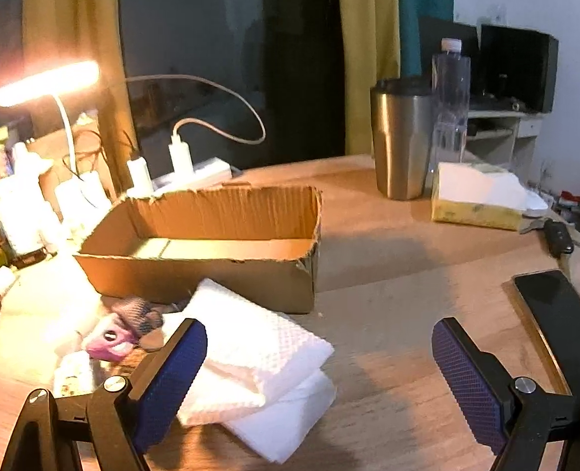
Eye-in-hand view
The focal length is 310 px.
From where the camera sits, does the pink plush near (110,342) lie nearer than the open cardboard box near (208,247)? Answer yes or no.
Yes

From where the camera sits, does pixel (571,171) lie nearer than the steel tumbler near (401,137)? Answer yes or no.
No

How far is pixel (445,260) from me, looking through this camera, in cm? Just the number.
30.2

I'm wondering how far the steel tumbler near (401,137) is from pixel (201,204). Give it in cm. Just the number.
26.3

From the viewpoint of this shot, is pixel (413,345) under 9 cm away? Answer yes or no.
No

